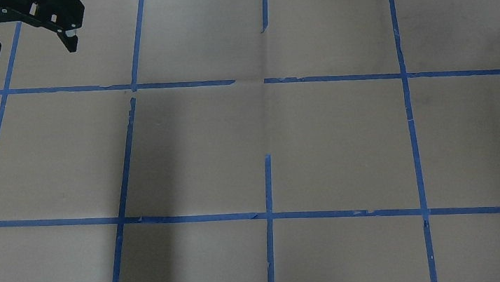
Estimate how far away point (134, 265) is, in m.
0.767
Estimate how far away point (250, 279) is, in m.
0.746
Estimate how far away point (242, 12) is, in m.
0.948
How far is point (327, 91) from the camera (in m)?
0.867
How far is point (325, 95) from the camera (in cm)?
86.6
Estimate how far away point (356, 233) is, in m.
0.768
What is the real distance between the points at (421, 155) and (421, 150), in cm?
1.1
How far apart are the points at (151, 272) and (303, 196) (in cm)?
26.7
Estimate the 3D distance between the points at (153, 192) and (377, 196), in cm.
36.8
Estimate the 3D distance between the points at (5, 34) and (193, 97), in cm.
40.6
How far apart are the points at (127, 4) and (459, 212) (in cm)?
70.8
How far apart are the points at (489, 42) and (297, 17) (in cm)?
35.4
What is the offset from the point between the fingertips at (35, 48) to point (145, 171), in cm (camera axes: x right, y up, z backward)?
7.0, -18.7, -25.7
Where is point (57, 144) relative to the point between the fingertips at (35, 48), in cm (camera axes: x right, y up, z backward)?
-9.0, -14.6, -28.8
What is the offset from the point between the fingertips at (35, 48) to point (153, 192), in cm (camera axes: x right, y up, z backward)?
8.7, -21.9, -23.9
